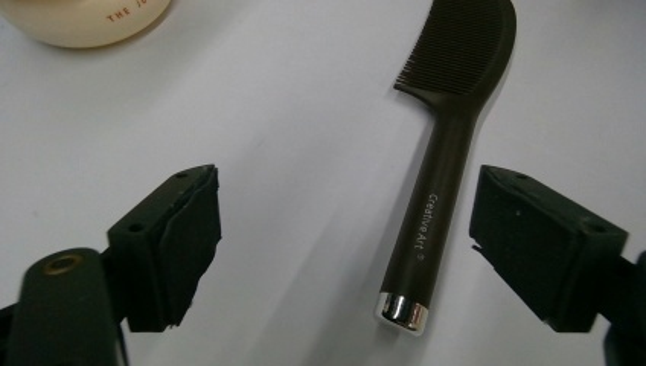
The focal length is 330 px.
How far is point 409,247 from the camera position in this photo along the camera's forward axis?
0.427 feet

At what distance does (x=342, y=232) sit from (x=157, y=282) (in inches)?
3.63

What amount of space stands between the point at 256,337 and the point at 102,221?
9.0 centimetres

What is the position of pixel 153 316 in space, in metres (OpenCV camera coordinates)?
(-0.036, 0.028, 0.069)

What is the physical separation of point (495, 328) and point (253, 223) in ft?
0.366

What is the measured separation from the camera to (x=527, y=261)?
3.04 inches

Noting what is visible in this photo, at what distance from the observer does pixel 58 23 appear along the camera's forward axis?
17.4 cm

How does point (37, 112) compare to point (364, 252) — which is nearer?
point (364, 252)

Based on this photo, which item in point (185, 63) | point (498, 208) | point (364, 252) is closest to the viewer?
point (498, 208)

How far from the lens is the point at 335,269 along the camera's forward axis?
14.3cm

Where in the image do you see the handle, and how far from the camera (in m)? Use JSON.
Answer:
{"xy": [425, 229], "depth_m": 0.133}

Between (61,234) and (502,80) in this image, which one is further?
(502,80)

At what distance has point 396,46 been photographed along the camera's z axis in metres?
0.196

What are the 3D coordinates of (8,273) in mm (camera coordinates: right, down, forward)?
(-137, 39, 143)

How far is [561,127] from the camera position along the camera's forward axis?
173 millimetres

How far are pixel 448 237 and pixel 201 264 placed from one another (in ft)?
0.357

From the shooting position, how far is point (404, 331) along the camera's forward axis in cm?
13.3

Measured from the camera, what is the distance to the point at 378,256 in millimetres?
146
